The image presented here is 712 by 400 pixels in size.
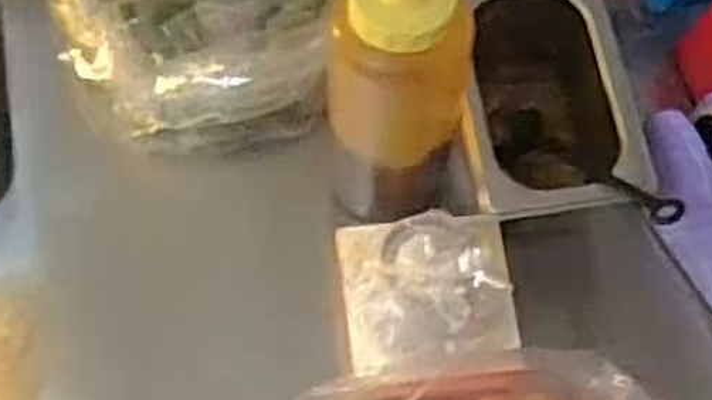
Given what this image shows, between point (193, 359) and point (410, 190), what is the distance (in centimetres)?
19.6

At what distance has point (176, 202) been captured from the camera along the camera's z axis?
775 mm

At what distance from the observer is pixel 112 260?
765 mm

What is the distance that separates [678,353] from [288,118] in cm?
32.1

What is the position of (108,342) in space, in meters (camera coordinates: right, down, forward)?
(-0.171, 0.099, 0.751)

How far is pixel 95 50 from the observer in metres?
0.71

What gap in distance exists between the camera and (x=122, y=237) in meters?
0.77

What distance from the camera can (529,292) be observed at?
873mm

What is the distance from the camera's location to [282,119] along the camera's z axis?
0.75 metres

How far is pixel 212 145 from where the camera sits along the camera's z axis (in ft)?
2.52

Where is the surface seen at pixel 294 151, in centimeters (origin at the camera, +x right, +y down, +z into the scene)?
(-4.4, -3.6, 78.0)

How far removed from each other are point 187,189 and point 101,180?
0.06 meters

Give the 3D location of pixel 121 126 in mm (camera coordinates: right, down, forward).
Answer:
(-167, -52, 771)

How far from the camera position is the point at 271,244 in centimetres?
77.8

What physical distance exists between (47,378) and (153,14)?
10.30 inches

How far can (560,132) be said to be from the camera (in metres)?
0.76
